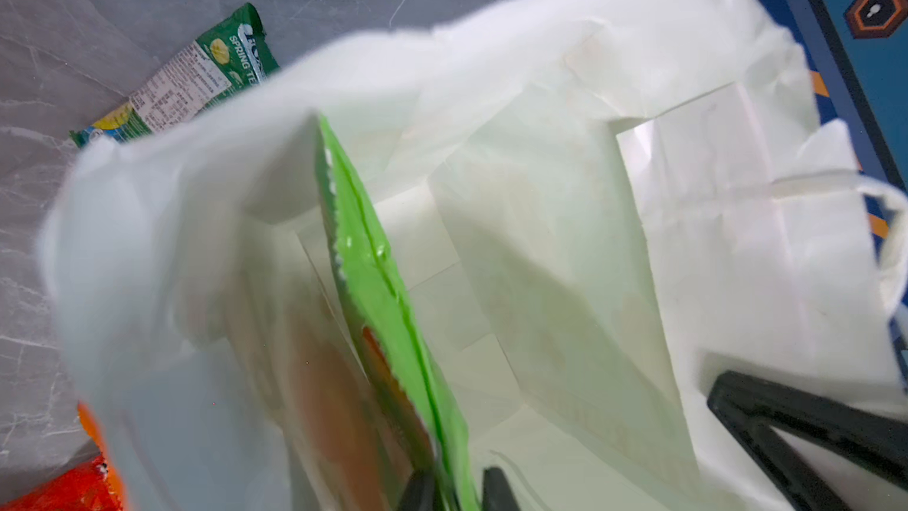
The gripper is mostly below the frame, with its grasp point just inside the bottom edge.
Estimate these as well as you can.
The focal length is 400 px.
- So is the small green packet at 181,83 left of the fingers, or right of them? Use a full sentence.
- The small green packet at 181,83 is positioned to the gripper's left.
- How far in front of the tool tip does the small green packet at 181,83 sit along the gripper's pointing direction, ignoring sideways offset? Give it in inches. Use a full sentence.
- The small green packet at 181,83 lies ahead of the gripper tips, along the gripper axis, by 9.2 inches.
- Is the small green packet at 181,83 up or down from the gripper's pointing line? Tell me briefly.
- You'd move up.
